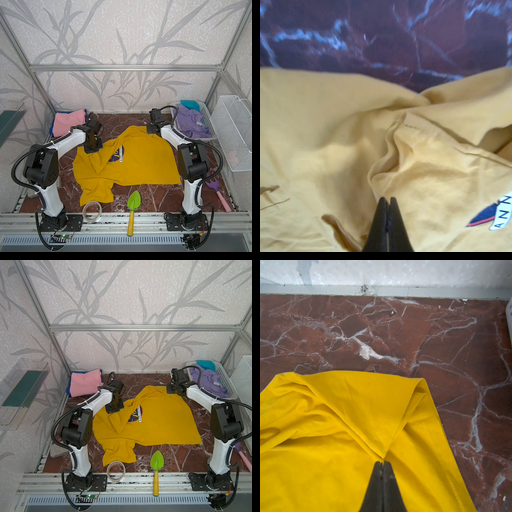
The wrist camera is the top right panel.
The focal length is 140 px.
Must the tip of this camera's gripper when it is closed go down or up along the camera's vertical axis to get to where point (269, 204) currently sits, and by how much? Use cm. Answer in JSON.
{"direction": "down", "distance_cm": 2.2}

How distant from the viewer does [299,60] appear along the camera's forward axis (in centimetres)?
11.4

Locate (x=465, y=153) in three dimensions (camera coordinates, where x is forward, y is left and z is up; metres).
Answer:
(0.117, -0.067, -0.021)

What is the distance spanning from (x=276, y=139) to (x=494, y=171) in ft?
0.592

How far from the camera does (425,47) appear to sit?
11.5 cm

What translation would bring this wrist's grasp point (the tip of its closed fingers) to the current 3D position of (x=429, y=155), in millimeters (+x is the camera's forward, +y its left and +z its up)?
(24, -36, 27)

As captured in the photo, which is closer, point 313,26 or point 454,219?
point 313,26

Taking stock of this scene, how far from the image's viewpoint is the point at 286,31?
10.9cm

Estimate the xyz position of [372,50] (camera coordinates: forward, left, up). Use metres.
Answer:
(0.114, 0.011, 0.057)

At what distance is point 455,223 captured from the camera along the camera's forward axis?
13.2 centimetres

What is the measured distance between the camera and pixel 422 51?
116 millimetres

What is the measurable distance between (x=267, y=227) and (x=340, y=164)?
11.3 cm

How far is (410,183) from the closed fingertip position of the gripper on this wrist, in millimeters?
36

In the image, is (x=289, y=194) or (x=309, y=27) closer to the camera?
(x=309, y=27)

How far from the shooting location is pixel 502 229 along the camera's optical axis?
0.545 ft

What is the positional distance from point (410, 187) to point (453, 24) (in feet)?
0.427

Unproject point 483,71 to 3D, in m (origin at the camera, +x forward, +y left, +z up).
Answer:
(0.122, -0.085, 0.044)

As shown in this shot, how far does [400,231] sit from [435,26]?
0.132m

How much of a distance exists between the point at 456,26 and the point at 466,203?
14.3 cm

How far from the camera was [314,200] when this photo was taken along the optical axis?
0.428ft

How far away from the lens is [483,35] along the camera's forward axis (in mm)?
114

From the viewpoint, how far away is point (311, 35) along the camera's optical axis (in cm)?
11.0

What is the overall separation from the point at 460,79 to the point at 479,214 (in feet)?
0.458

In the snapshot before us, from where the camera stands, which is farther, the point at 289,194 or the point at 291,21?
the point at 289,194

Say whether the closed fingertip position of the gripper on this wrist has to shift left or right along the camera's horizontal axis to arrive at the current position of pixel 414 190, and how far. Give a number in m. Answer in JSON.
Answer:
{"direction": "right", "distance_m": 0.024}
